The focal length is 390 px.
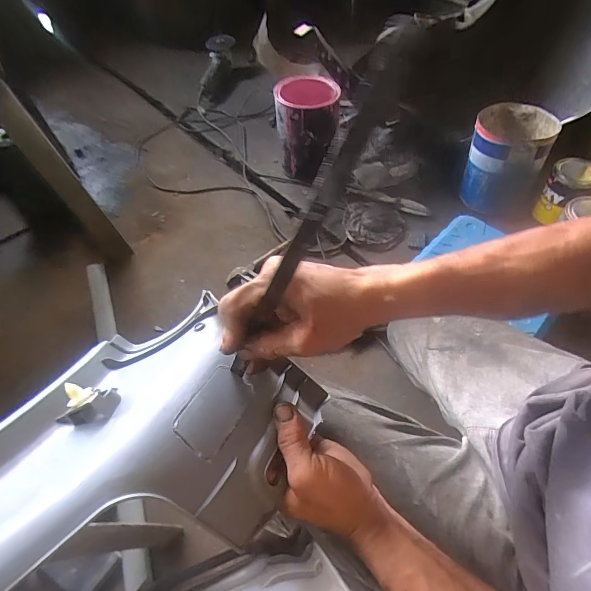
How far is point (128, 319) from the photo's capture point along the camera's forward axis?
827 mm

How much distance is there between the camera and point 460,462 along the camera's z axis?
358 millimetres

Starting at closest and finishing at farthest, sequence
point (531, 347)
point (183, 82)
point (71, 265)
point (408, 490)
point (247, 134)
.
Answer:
point (408, 490) < point (531, 347) < point (71, 265) < point (247, 134) < point (183, 82)

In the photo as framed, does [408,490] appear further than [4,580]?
Yes

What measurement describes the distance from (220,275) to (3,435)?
2.098ft

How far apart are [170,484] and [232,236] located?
2.486 ft

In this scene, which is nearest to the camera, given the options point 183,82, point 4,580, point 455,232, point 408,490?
point 4,580

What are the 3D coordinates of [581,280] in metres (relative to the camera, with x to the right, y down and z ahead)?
(0.239, -0.013, 0.303)

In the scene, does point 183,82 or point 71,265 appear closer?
point 71,265

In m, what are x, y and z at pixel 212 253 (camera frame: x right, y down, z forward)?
(-0.190, -0.095, 0.930)

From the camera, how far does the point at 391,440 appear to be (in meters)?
0.354

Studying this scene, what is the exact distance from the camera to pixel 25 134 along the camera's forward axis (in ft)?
2.480

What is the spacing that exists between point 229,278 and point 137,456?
633 mm

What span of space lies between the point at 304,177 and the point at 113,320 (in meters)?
0.590

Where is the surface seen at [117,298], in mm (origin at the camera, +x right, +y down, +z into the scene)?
(-374, 9, 859)

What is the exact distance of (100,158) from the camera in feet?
3.879

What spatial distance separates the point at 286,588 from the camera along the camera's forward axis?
0.237 meters

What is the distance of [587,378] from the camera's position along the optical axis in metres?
0.398

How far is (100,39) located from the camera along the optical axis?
142.7 centimetres

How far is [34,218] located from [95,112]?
1.374 feet

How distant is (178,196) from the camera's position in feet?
3.483

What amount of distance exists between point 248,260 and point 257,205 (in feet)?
0.588

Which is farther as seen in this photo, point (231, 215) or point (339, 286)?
point (231, 215)
